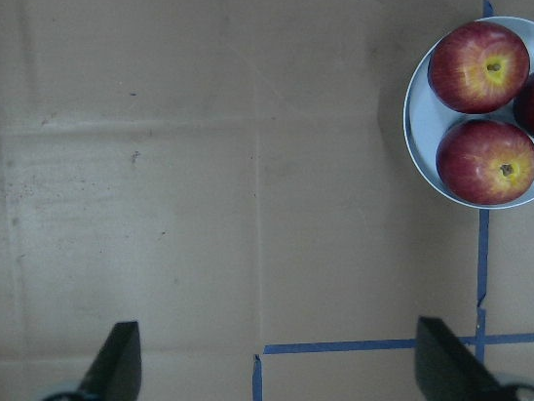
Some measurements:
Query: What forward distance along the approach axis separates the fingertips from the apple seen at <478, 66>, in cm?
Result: Approx. 22.0 cm.
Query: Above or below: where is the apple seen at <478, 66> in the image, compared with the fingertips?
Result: The apple seen at <478, 66> appears above the fingertips in the image.
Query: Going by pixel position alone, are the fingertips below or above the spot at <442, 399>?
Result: The fingertips appear above the spot at <442, 399> in the picture.
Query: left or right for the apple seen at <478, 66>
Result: Right, judging by the image.
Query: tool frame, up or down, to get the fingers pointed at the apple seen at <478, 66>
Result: The gripper should go up.
